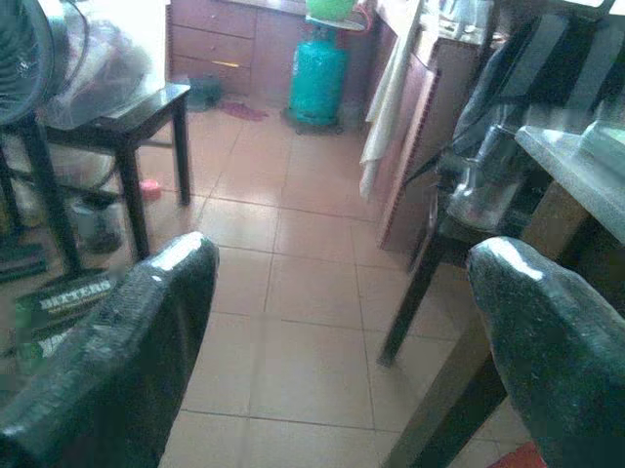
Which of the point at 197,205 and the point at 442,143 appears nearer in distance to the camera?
the point at 442,143

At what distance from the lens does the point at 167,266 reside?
0.076 meters

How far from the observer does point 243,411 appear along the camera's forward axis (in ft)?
2.646

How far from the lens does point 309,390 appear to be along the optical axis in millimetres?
862

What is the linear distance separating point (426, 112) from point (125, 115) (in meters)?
0.737

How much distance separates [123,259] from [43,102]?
59.6 cm

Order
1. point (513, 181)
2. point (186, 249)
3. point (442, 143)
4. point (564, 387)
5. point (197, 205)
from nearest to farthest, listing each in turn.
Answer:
1. point (564, 387)
2. point (186, 249)
3. point (513, 181)
4. point (442, 143)
5. point (197, 205)

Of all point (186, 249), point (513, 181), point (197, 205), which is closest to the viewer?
point (186, 249)

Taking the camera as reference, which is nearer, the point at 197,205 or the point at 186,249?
the point at 186,249

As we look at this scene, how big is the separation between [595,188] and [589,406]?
294 millimetres

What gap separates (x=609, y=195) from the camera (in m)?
0.289

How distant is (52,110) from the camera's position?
0.648 metres

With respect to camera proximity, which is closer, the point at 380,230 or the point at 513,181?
the point at 513,181

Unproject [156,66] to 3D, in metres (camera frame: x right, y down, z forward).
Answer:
(-0.397, -0.415, 1.008)

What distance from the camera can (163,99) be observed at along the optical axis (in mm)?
1000

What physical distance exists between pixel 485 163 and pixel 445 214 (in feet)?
0.396

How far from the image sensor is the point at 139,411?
0.205 feet

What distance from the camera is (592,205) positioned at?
0.297 meters

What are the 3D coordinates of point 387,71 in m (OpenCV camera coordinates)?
(0.228, -0.477, 1.196)

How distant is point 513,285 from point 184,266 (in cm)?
6.6

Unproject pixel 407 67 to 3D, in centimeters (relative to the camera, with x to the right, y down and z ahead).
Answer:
(28.0, -47.3, 115.6)

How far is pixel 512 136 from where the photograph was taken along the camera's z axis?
0.675 m

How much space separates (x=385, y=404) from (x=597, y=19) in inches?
36.11
